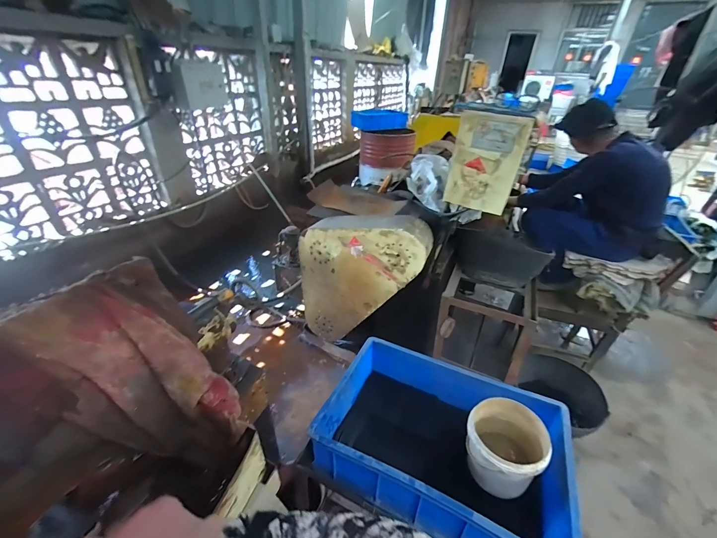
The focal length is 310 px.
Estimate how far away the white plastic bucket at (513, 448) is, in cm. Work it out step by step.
Edges: (508, 398), (508, 499)
Physical span ~ 22.9 cm
Span in pixels = 499 - 398 = 101 px
Distance from the camera = focal length * physical span / span in pixels = 310 * 22.9 / 101 = 70.3 cm
